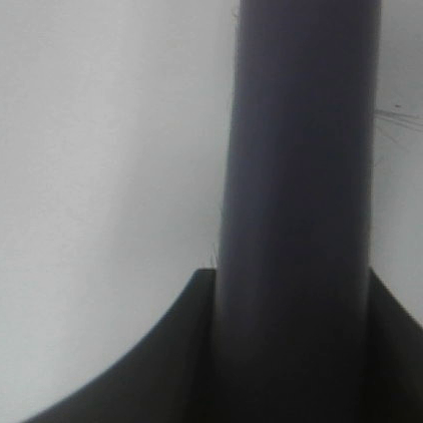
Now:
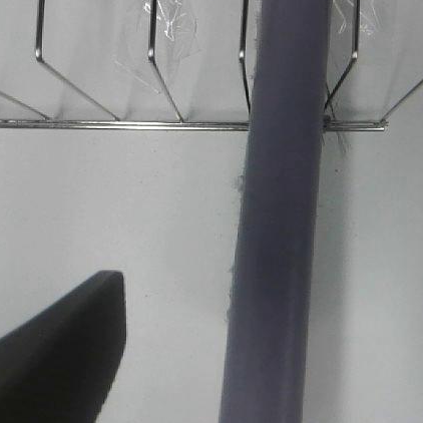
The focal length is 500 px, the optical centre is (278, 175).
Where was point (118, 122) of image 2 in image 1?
out of view
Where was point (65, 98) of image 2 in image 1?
out of view
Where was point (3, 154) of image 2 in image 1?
out of view
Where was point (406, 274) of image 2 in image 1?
out of view
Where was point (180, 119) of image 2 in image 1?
out of view
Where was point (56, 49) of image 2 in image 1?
out of view
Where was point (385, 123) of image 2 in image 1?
out of view
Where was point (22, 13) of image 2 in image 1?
out of view
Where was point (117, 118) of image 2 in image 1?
out of view
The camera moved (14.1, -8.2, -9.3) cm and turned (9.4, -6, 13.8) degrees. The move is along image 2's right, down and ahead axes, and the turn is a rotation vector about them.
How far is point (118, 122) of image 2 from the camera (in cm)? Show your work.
Same point in image 1: out of view, so can't triangulate
Depth: about 28.3 cm
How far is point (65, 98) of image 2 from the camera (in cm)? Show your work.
Same point in image 1: out of view, so can't triangulate
Depth: about 28.3 cm
